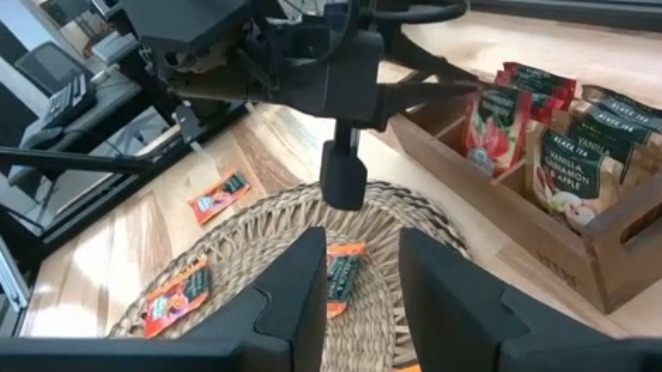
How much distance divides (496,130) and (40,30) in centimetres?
470.2

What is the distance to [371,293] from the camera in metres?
0.333

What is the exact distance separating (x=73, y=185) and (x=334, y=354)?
69.1 centimetres

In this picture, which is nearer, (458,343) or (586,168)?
(458,343)

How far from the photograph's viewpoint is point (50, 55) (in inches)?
141.83

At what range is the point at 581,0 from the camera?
1.476ft

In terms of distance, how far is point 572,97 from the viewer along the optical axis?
0.280m

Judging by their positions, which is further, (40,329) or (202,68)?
(40,329)

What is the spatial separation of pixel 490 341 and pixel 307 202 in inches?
15.77

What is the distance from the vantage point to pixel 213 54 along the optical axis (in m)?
0.231

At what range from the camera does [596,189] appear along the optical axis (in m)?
0.233

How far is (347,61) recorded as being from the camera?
23.2 centimetres

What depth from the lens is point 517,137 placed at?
29.8cm

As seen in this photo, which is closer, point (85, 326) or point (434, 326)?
point (434, 326)

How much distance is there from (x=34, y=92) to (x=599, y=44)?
3933mm

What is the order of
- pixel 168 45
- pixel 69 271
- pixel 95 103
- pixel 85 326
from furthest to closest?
pixel 95 103 > pixel 69 271 > pixel 85 326 > pixel 168 45

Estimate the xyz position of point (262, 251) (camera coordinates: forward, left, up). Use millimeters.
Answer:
(439, 66, -62)

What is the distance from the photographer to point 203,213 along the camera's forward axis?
557mm

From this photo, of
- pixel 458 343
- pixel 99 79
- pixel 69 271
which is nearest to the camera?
pixel 458 343

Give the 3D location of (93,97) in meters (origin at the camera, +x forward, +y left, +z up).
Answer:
(1.104, 0.589, 0.218)

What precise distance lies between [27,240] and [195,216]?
12.81 inches

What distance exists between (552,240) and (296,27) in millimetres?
182

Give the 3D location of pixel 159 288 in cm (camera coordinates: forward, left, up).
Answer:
(47.3, 17.8, -10.5)
